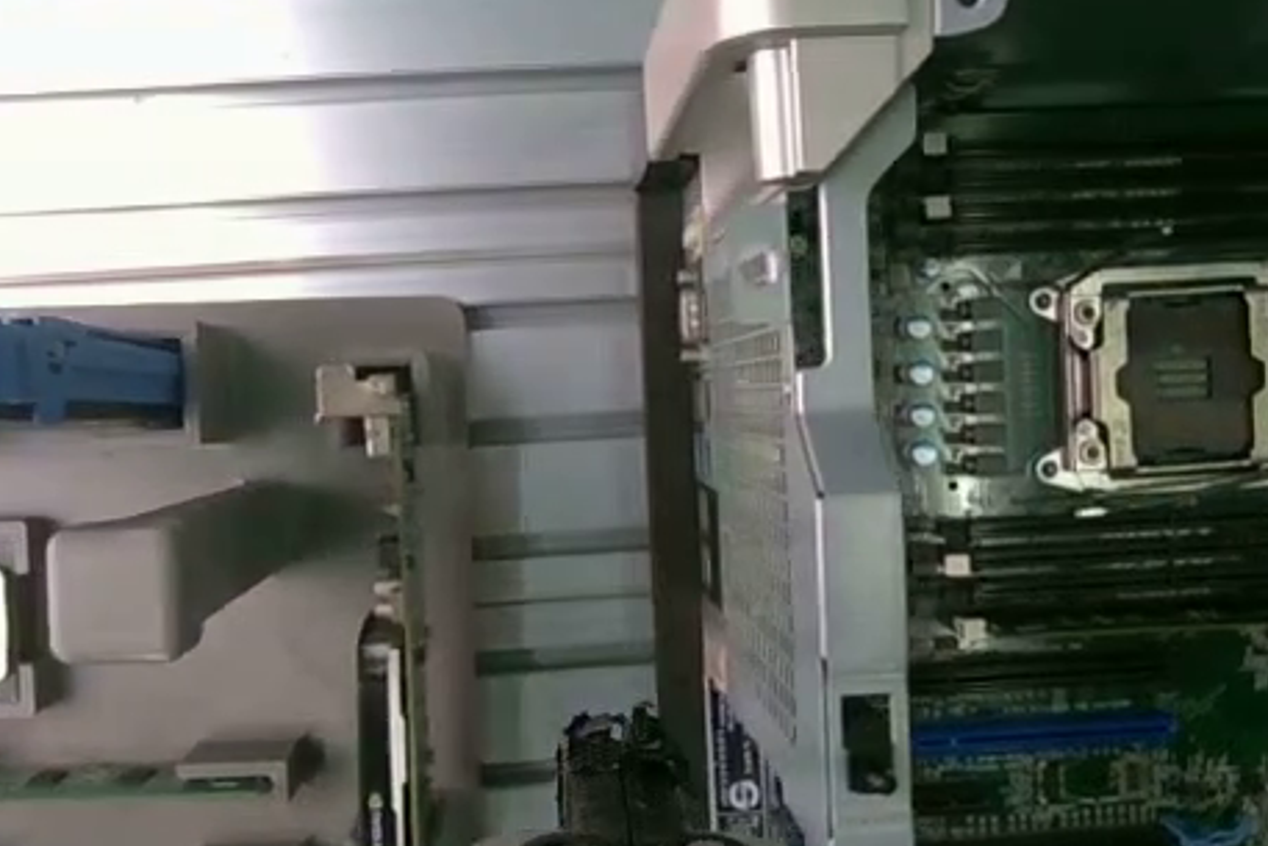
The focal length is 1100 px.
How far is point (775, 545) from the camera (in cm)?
25.2
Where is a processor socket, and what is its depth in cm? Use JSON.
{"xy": [1183, 356], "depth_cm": 36.1}
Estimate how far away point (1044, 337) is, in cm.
36.0
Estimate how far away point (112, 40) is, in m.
0.367
